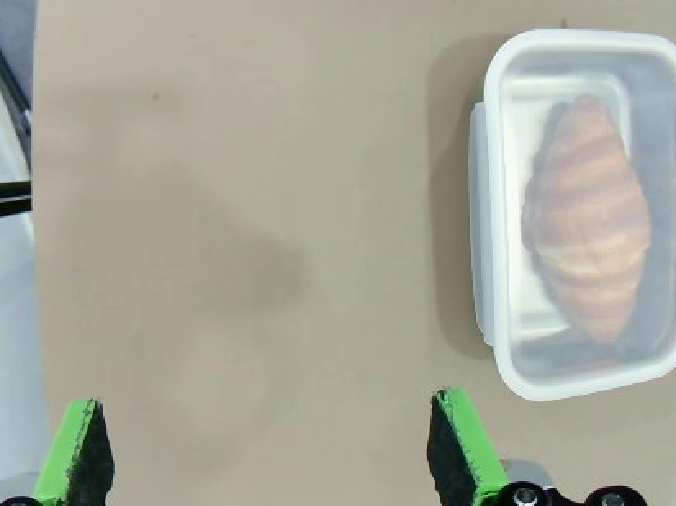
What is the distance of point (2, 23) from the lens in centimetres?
112.6

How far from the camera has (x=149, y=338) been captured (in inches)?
13.59

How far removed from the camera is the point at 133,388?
1.149 ft

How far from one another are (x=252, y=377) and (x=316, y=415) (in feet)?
0.154

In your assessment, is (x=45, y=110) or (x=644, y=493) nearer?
(x=45, y=110)

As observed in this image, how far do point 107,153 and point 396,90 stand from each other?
6.75 inches

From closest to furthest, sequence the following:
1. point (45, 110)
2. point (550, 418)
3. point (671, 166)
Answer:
point (45, 110) → point (671, 166) → point (550, 418)

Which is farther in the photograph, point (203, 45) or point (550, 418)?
point (550, 418)

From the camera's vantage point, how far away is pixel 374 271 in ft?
1.142

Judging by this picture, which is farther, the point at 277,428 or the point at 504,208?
the point at 277,428

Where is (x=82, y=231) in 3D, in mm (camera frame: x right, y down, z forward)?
(-151, -13, 331)

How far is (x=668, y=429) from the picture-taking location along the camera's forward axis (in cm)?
38.6

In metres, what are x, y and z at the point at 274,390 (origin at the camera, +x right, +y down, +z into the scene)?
(-0.039, 0.084, 0.357)

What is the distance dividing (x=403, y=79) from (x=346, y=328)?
150 millimetres

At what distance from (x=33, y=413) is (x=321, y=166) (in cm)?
80.1

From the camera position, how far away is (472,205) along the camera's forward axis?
0.345m

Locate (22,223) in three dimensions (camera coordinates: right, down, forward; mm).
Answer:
(-617, -57, 1050)

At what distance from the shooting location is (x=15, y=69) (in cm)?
114.9

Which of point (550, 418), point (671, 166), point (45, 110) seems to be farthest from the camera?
point (550, 418)

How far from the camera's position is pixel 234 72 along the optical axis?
1.057 ft

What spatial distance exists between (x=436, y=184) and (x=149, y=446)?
244 mm

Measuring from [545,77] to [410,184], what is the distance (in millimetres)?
106

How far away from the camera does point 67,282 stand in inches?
13.19
